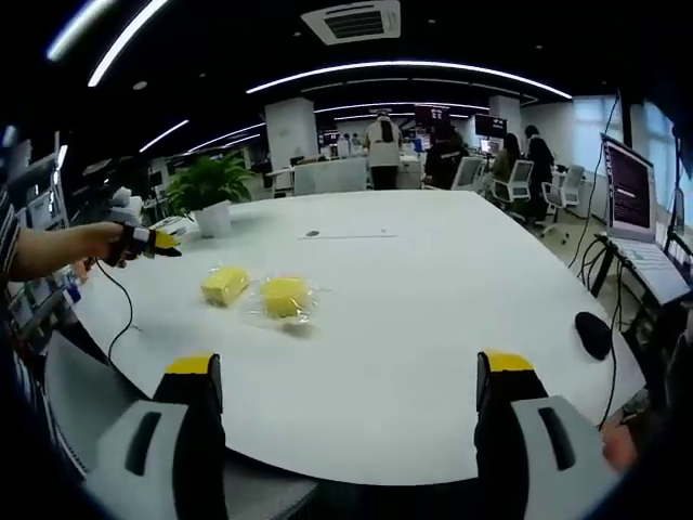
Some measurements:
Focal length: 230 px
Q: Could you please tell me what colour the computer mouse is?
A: The computer mouse is black.
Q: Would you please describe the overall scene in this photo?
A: The photo shows an office with dark ceilings, bright strip lights and several people and chairs in the background. In the foreground is a white table with a potted plant, two yellow items in clear wrapping and a mouse, with a laptop off to the right. A person's arm reaches in from the left, and two gripper jaws with yellow tips are visible at the bottom.
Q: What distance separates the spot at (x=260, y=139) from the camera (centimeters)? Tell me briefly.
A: Its depth is about 466.6 cm.
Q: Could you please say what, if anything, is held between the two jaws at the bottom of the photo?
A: The two jaws at the bottom are open and are not holding anything.
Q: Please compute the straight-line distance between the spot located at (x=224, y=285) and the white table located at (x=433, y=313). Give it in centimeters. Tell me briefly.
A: I'd say 37.8 cm.
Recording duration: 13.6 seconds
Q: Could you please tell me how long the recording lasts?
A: 13.6 seconds
